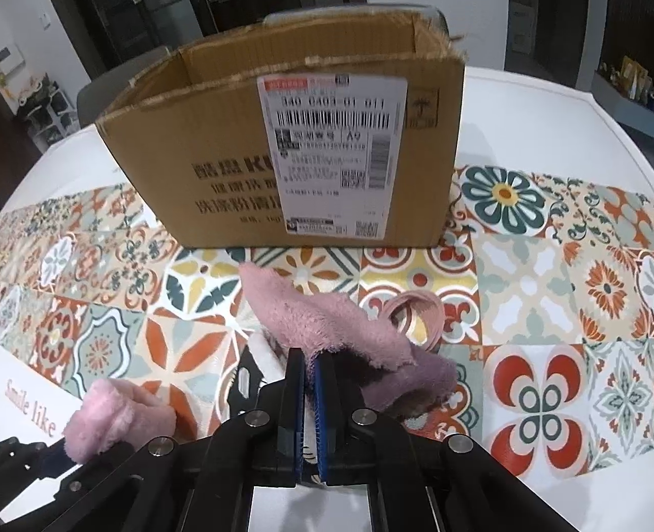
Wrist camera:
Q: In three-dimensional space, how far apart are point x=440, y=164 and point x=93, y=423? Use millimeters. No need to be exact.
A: 236
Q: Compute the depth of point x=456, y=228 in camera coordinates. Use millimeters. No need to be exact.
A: 245
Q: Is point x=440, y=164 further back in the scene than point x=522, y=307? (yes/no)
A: no
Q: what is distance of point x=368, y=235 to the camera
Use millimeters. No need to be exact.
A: 228
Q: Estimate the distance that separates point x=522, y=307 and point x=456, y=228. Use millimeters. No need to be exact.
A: 85
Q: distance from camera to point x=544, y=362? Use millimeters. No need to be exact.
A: 173
